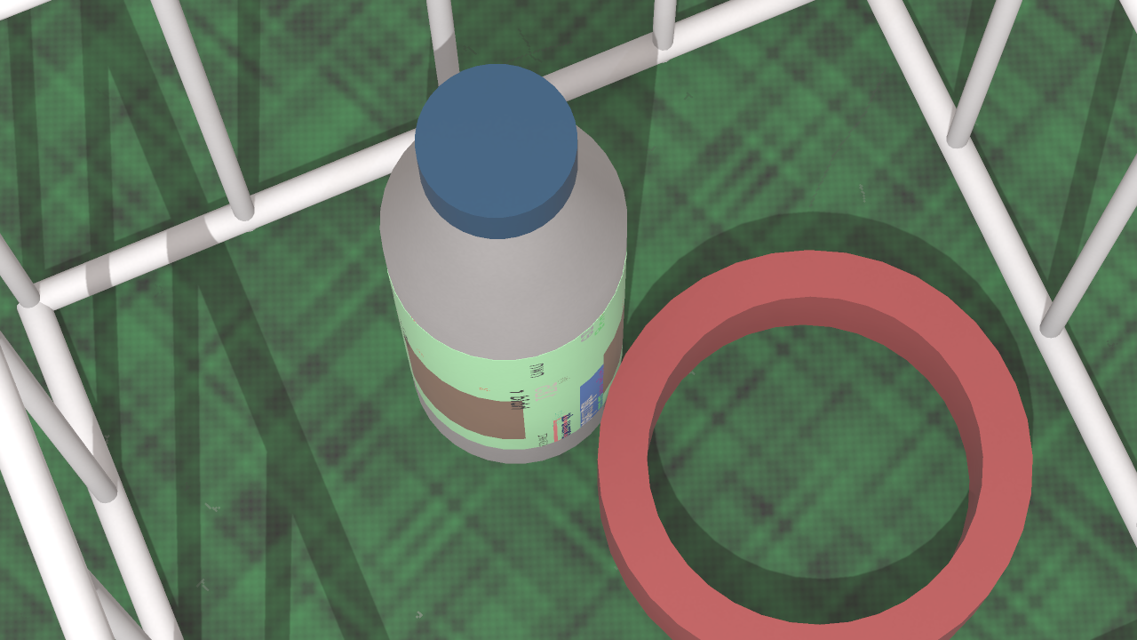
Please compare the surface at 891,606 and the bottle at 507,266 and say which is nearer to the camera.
That would be the bottle at 507,266.

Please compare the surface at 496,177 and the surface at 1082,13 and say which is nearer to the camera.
That would be the surface at 496,177.

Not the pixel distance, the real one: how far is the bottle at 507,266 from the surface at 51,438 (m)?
0.116 m or so.

